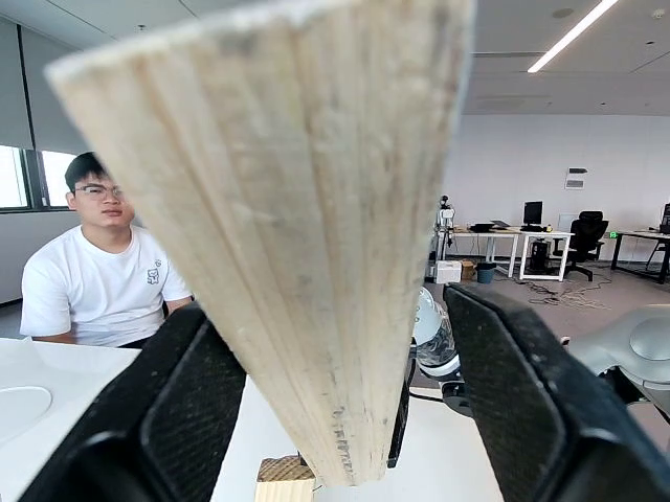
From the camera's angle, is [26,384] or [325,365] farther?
[26,384]

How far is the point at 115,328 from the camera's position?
114.8 centimetres

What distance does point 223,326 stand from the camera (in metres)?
0.063

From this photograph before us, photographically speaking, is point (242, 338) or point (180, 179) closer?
point (180, 179)

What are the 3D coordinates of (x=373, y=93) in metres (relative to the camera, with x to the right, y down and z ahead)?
(0.003, -0.021, 0.038)

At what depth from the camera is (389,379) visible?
80 mm

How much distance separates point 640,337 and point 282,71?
14.61 inches

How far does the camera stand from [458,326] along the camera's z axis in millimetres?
87

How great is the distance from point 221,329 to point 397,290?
1.41 inches

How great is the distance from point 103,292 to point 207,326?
1313mm

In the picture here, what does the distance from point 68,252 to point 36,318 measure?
0.224 m

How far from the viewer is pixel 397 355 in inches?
2.89

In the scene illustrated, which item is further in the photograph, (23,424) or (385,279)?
(23,424)

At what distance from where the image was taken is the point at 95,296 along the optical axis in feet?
3.568

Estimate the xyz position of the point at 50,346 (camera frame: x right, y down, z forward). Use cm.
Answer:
(-77.8, 19.8, 83.4)

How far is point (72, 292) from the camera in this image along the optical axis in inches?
41.16

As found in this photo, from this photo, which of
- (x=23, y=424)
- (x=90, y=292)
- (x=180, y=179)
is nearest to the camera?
(x=180, y=179)

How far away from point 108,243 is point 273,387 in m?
1.267

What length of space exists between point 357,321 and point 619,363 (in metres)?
0.342

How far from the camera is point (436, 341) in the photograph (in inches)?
14.08

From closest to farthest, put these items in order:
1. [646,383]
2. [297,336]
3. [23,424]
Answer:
[297,336] < [646,383] < [23,424]

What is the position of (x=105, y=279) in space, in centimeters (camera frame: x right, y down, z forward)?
(-83.1, 2.8, 109.9)

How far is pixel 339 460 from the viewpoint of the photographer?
11.8 centimetres
